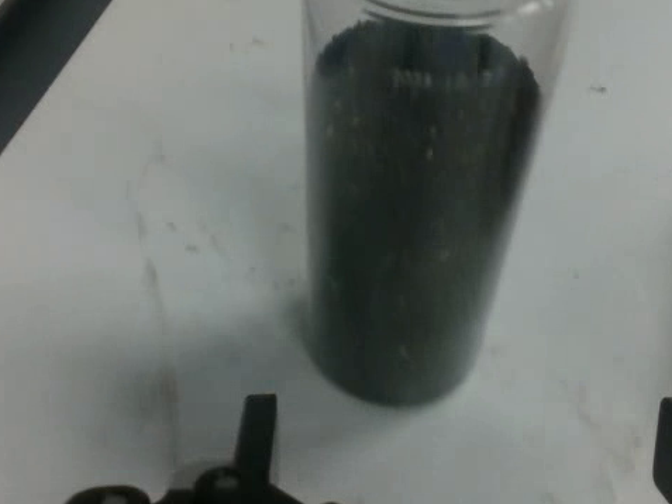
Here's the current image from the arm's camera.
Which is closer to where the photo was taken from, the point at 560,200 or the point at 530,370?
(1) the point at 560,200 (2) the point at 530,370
2
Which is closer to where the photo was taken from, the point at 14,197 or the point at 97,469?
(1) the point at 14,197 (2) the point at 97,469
2
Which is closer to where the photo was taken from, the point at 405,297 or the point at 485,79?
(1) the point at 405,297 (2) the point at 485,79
2
